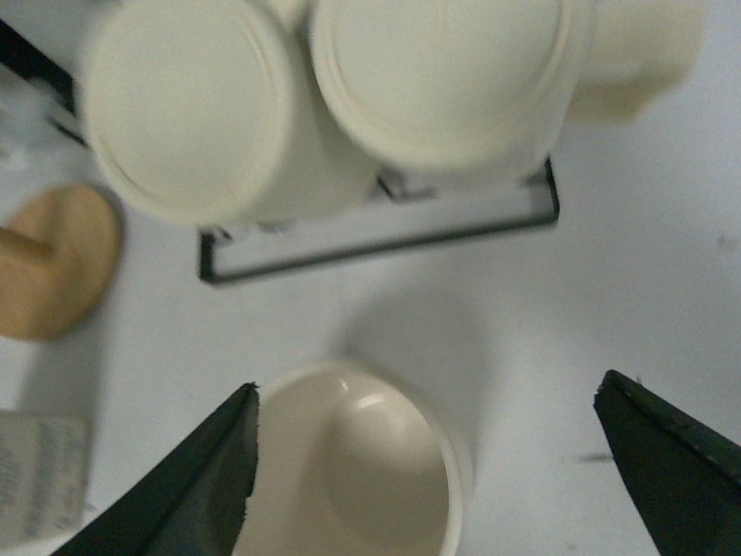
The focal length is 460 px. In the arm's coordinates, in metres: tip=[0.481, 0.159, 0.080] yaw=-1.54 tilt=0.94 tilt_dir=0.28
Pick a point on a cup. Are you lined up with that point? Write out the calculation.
Cup: at (360, 463)
Where the gripper would land if it went straight down: (475, 432)
Gap right in the picture ≈ -0.062 m
Gap up in the picture ≈ -0.016 m
Picture right, in the arm's axes = (cos(yaw), sin(yaw)) = (cos(-1.54), sin(-1.54)) = (0.031, -1.000)
Picture up, in the arm's axes = (-sin(yaw), cos(yaw)) = (1.000, 0.031)
Move = gap right * picture right + gap up * picture up = -0.062 * (0.031, -1.000) + (-0.016) * (1.000, 0.031) = (-0.018, 0.062) m
Target = tip + move = (0.481, 0.159) + (-0.018, 0.062) = (0.463, 0.221) m
Distance to move = sqrt((-0.018)^2 + 0.062^2) = 0.065 m
Lined up (within 0.02 m)? 0.065 >= 0.02, so no
